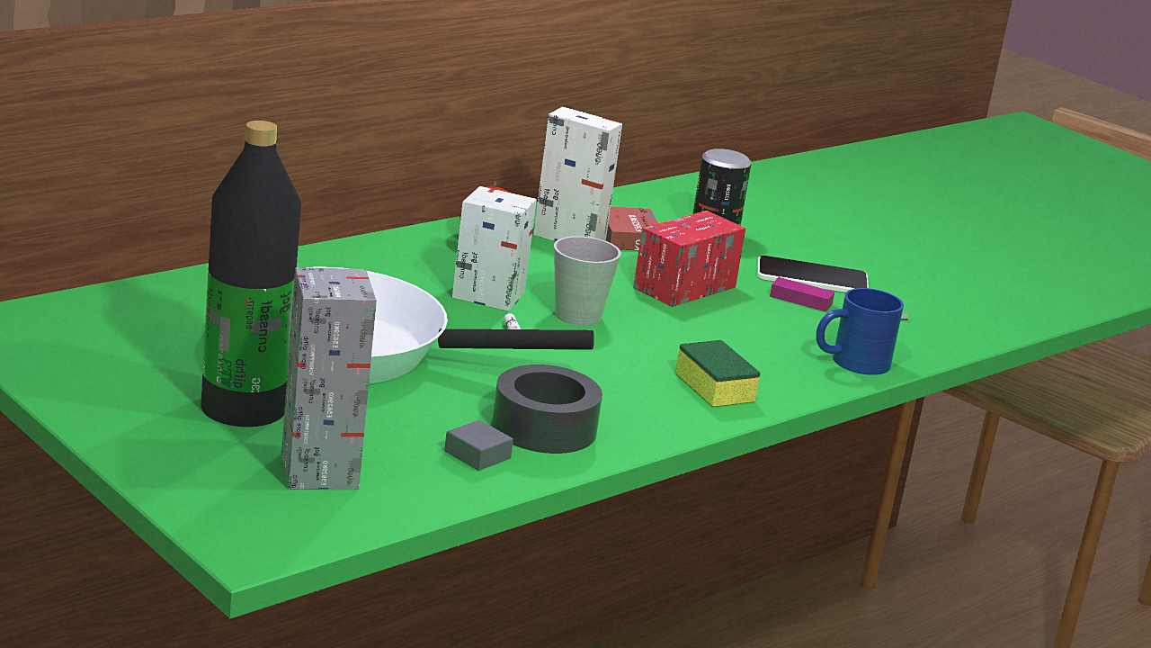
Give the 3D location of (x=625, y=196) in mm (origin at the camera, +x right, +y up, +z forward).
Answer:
(70, 179, 2788)

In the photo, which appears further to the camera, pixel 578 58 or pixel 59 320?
pixel 578 58

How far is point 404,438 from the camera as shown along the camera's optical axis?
204.9 centimetres

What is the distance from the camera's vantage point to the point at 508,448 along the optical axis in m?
2.028

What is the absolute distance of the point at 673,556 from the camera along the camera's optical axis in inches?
133.87

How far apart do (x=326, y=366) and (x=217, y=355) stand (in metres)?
0.181

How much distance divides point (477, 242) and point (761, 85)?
2.834 feet

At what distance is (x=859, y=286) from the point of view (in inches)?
101.12

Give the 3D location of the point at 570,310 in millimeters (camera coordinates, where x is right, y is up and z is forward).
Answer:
(-6, 16, 2356)

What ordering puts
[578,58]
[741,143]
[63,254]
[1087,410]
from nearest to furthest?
[63,254] < [578,58] < [741,143] < [1087,410]

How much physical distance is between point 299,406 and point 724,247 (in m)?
0.766

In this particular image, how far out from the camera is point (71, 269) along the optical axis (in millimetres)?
2366

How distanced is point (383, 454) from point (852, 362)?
0.622 meters

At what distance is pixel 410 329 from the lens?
2.278 meters

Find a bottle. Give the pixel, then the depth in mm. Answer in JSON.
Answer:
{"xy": [250, 285], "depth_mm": 1963}

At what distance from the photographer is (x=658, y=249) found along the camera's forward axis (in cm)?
244.5

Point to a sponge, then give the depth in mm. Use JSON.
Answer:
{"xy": [718, 373], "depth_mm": 2202}

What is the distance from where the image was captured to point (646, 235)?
245.5 centimetres

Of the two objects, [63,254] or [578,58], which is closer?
[63,254]
